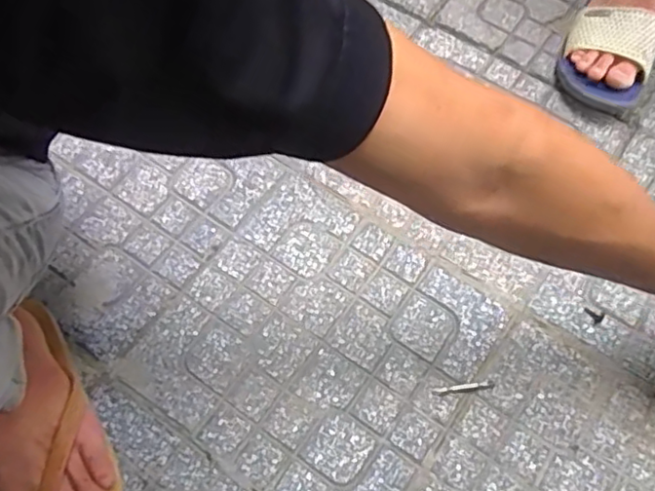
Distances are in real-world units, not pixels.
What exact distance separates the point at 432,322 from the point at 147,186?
13.88 inches

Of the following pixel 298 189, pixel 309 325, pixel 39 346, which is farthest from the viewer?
pixel 298 189

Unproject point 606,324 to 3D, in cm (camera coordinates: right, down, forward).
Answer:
(28.9, 8.2, 63.8)

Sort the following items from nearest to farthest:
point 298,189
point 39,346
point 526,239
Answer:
point 526,239
point 39,346
point 298,189

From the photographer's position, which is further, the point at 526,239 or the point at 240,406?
the point at 240,406

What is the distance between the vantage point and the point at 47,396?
54.2 cm

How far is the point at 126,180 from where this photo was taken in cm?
70.6

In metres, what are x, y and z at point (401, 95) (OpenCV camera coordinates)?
(0.031, -0.063, 0.260)

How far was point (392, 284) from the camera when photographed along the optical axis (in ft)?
2.153

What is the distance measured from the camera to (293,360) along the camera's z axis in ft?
2.024

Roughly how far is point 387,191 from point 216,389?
1.182 ft

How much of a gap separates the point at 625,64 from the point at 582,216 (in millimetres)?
478

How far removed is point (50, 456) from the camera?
0.521 m

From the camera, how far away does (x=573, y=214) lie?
343 mm

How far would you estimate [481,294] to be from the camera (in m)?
0.652

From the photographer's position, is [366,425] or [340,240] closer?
[366,425]

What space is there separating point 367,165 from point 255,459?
0.384 metres

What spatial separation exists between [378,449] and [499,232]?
30.5 cm

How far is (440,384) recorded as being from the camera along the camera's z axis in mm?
608

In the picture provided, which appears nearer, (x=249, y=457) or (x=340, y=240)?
(x=249, y=457)

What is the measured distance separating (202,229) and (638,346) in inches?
18.65

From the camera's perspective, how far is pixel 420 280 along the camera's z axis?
2.164 feet

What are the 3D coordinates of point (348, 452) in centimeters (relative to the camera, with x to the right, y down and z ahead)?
(2.0, 19.4, 57.8)
